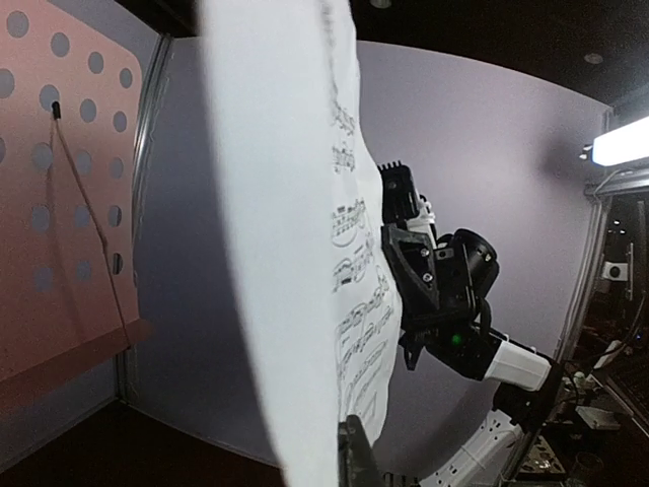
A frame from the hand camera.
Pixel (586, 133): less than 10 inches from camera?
No.
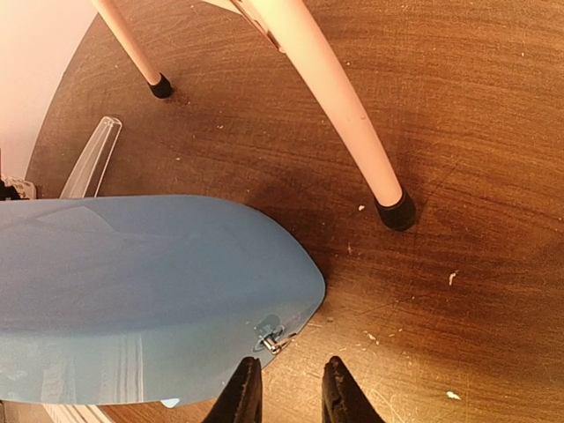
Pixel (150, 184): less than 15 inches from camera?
Yes.
